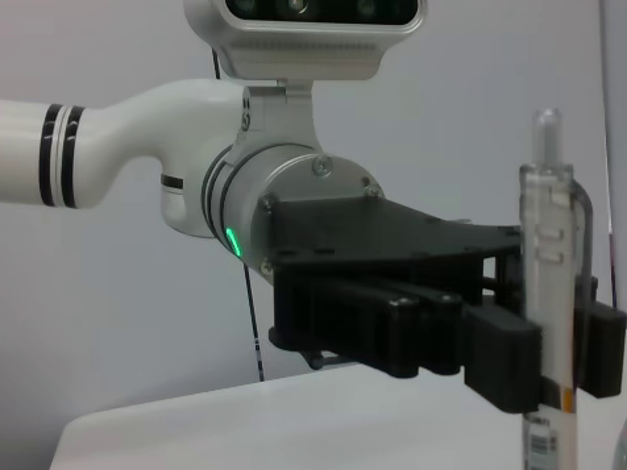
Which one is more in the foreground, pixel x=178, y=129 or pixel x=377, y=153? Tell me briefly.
Pixel x=178, y=129, I think.
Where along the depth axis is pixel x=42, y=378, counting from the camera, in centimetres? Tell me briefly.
Close to 82.5 cm.
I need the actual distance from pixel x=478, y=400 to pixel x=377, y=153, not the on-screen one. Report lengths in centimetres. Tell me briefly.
About 27.3 cm.
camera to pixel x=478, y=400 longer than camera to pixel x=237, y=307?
No.
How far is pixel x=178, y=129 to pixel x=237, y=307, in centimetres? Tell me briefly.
About 47.6 cm, straight-line.
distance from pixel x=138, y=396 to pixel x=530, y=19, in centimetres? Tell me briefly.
Around 56.9 cm.
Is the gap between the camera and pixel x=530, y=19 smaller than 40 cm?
No.
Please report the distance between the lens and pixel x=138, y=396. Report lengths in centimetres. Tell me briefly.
85.1 cm from the camera.
